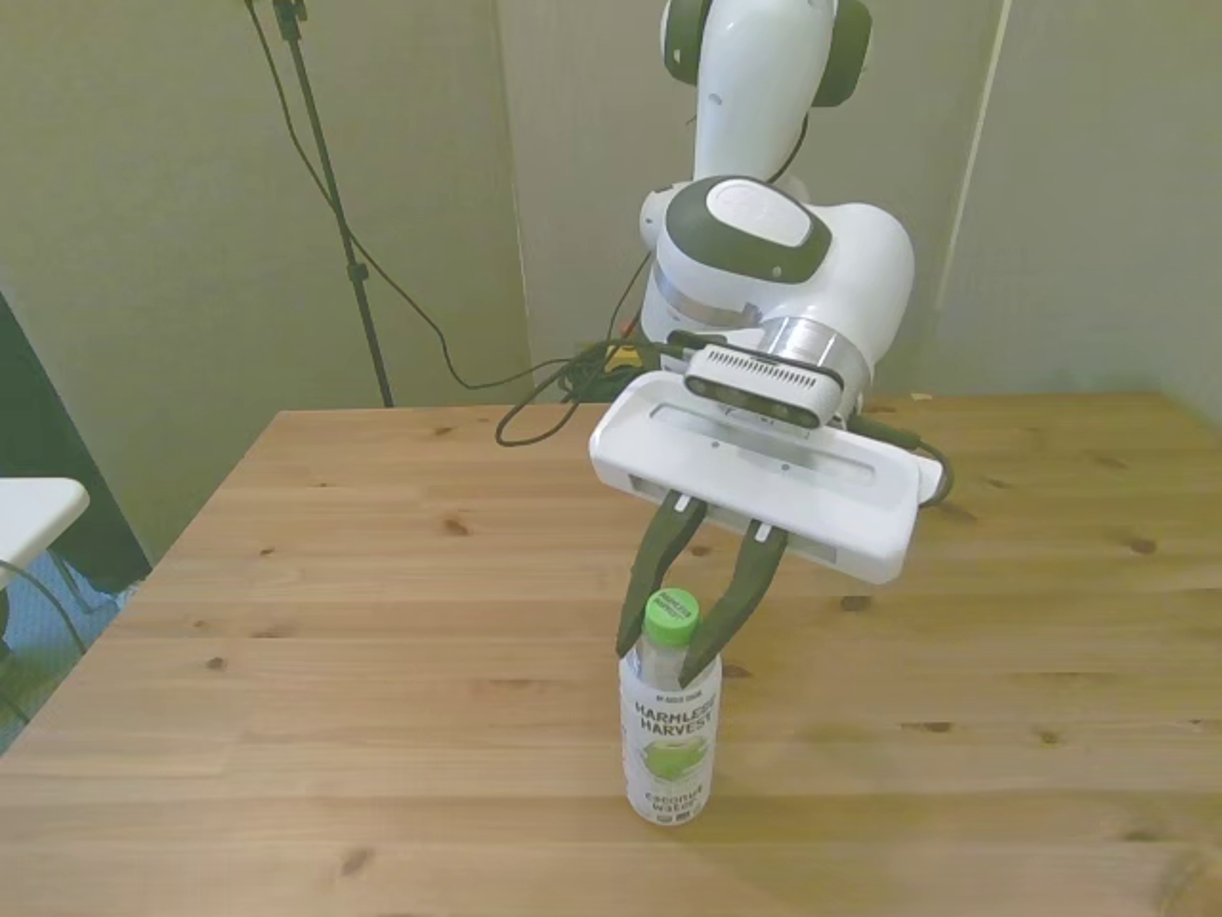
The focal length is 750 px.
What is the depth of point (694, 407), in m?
0.478
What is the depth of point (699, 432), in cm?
46.3
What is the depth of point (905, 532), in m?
0.398
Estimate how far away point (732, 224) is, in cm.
47.6
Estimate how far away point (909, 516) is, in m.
0.403
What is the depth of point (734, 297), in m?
0.494
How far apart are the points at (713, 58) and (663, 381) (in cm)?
29.3
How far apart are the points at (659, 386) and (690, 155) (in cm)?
26.8
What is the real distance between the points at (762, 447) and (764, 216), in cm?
15.1
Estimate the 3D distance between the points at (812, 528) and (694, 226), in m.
0.208
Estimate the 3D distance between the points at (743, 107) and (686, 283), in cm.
21.1
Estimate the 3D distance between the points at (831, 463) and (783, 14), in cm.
38.0
